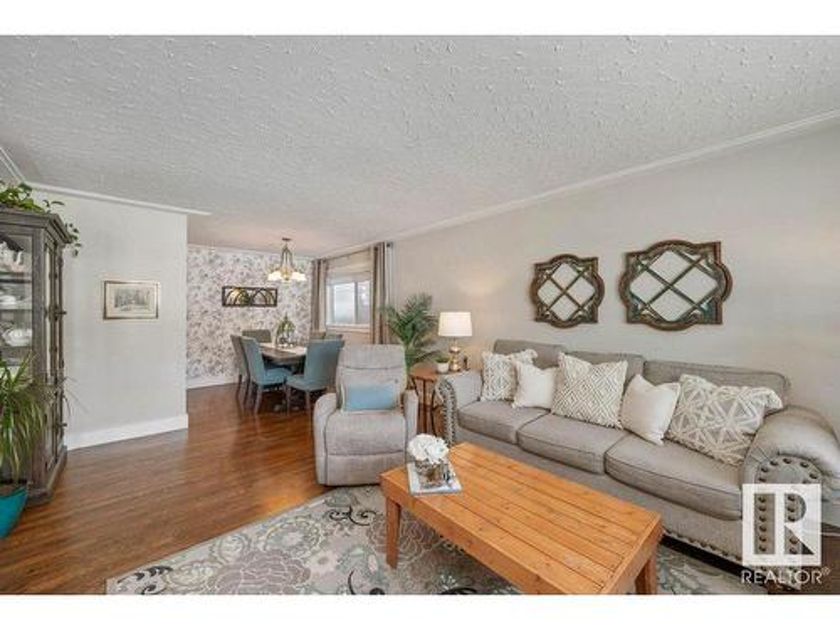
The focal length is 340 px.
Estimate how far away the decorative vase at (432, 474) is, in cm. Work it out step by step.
Opposite edges: (416, 471), (449, 471)
Real size ≈ 16.2 cm
Size in pixels = 449 - 416 = 33 px
Depth = focal length × real size / size in pixels = 340 × 16.2 / 33 = 166.9 cm
